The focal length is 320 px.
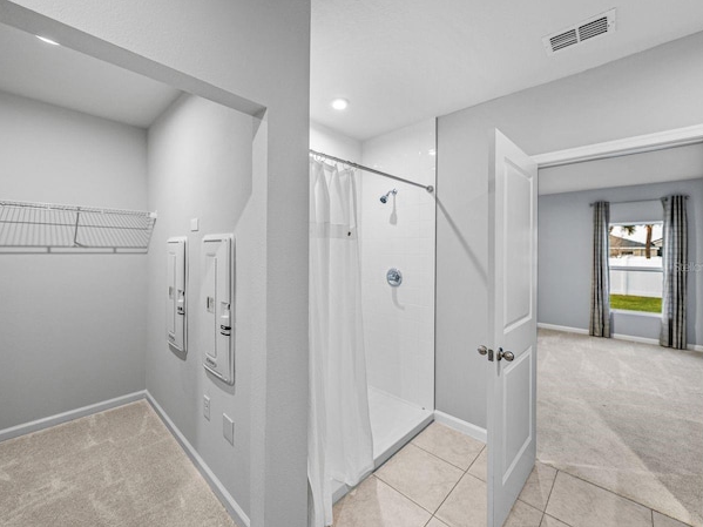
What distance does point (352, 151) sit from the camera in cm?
302

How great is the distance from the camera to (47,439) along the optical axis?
231 centimetres

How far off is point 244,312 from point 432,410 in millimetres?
1846

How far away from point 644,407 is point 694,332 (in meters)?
2.52

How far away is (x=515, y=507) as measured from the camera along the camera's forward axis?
1740mm

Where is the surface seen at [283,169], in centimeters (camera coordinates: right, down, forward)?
(-28, -38, 131)

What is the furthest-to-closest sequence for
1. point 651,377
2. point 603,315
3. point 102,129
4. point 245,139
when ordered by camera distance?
point 603,315
point 651,377
point 102,129
point 245,139

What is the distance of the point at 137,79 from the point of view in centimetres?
207

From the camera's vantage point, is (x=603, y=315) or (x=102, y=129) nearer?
(x=102, y=129)

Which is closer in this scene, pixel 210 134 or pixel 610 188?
pixel 210 134

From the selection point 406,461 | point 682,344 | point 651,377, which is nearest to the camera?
point 406,461

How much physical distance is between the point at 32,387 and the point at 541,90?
4.16m

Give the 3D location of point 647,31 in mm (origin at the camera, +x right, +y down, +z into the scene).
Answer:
(1448, -1139, 1572)

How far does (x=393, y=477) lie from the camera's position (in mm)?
1971

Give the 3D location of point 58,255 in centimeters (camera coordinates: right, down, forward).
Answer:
(-228, -6, 249)

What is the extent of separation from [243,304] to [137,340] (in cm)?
192

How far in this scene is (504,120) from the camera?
2235mm

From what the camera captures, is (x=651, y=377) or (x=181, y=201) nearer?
(x=181, y=201)

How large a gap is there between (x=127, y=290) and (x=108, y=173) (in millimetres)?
1007

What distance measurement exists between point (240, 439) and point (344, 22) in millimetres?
2129

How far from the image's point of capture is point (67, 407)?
8.34ft

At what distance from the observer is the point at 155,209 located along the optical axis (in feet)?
8.93

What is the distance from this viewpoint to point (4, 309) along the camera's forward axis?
7.46 ft
